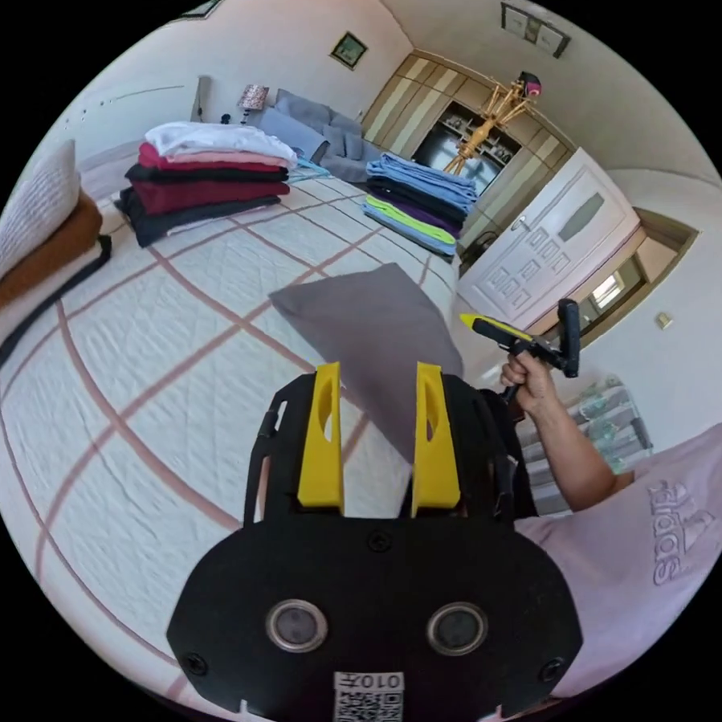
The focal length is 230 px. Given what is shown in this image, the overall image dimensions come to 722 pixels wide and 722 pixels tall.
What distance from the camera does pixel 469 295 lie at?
7.190 feet

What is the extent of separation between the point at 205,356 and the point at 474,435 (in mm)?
260

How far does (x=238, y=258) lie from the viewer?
0.33 m

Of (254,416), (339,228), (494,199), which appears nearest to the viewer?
(254,416)

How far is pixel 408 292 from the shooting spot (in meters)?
0.47

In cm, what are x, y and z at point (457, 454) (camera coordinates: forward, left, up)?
(7.1, -3.4, -3.3)

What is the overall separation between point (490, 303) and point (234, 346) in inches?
97.65

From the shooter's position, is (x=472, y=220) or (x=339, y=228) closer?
(x=339, y=228)

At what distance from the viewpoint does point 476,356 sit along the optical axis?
172.8 centimetres

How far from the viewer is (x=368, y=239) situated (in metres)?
0.57

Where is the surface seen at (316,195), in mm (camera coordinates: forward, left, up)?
(636, 153, 557)

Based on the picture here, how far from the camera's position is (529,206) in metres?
1.39

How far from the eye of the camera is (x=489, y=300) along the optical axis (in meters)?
2.10

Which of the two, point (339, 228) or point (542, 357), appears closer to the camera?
point (542, 357)

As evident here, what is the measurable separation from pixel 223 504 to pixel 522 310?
8.668 ft

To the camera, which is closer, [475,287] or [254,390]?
[254,390]

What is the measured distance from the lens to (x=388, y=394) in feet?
0.97

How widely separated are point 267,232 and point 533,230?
89.93 inches

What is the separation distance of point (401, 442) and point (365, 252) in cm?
44.6

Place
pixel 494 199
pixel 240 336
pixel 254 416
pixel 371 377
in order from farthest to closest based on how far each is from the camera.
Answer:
pixel 494 199 → pixel 371 377 → pixel 240 336 → pixel 254 416

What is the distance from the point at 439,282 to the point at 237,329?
577 mm

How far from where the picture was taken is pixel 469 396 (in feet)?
0.31

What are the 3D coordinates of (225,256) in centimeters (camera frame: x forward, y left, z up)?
(31.5, 22.7, 17.4)
